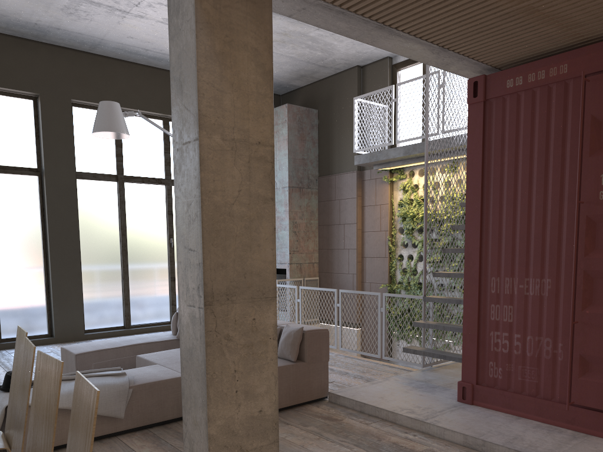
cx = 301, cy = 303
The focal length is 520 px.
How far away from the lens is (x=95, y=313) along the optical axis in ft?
32.0

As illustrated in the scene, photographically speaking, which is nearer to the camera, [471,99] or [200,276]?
[200,276]

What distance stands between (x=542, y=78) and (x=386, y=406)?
10.5 feet

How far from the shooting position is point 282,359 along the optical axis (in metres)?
5.44

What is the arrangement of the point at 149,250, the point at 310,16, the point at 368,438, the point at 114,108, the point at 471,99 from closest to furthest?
the point at 310,16, the point at 368,438, the point at 471,99, the point at 114,108, the point at 149,250

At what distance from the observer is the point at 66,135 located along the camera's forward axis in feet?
29.5

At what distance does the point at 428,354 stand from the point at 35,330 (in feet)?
22.8

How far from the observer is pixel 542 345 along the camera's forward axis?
177 inches

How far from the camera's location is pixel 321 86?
422 inches

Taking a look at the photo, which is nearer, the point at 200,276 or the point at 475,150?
the point at 200,276

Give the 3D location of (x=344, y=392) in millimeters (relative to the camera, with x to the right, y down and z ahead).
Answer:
(462, 952, 5516)

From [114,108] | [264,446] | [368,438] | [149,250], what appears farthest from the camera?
[149,250]

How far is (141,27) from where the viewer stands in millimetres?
8154

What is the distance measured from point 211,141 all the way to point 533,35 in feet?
9.09

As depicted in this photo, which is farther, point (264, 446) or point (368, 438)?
point (368, 438)

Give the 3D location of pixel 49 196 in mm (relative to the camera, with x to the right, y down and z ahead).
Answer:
(-4353, -1845, 8909)

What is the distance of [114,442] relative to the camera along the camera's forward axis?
444cm

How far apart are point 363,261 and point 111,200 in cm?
499

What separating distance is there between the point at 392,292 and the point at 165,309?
15.2 feet

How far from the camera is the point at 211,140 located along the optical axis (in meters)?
2.94

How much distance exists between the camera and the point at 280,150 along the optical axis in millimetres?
10644

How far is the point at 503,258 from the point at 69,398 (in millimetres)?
3971

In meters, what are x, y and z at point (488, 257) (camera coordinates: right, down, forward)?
(1.75, -0.43, 4.84)
